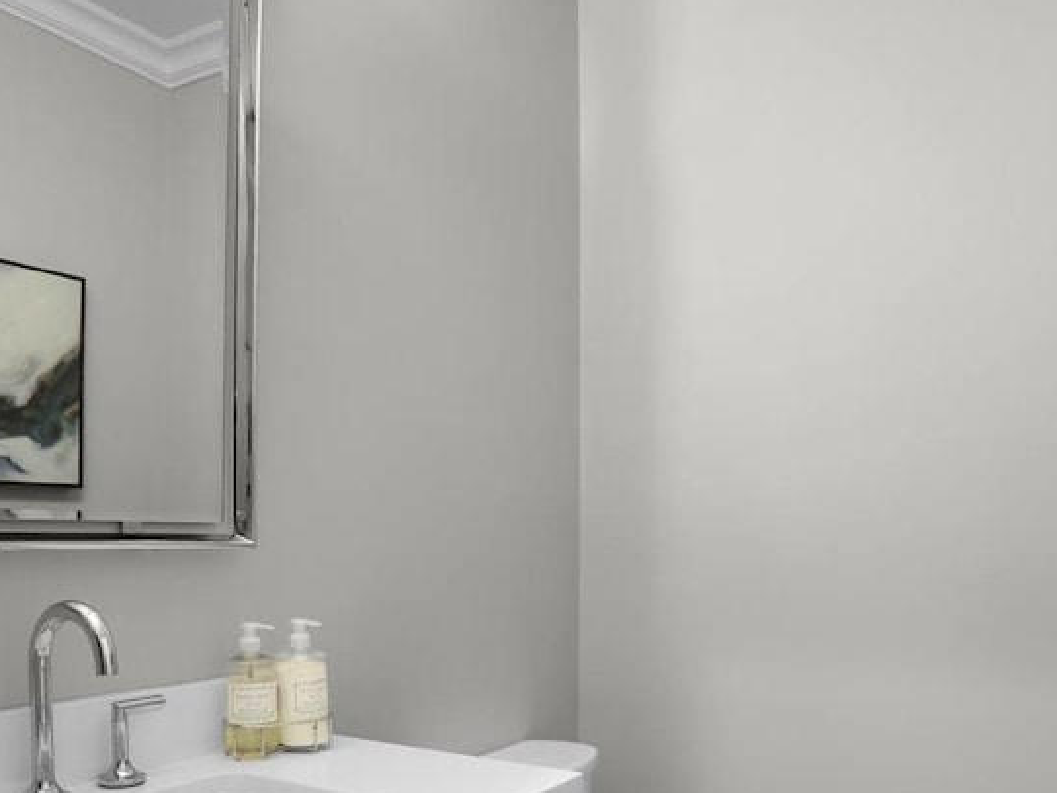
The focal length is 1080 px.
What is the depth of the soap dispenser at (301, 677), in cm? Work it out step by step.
Edges: (300, 617), (306, 752)
Physical size ~ 18.8 cm
Size in pixels = sqrt((306 - 300)**2 + (752 - 617)**2) = 135 px
Depth = focal length * physical size / size in pixels = 1080 * 18.8 / 135 = 150.4 cm
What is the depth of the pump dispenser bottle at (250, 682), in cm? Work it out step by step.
Edges: (251, 621), (250, 759)
Physical size ~ 18.7 cm
Size in pixels = sqrt((251 - 250)**2 + (759 - 621)**2) = 138 px
Depth = focal length * physical size / size in pixels = 1080 * 18.7 / 138 = 146.3 cm
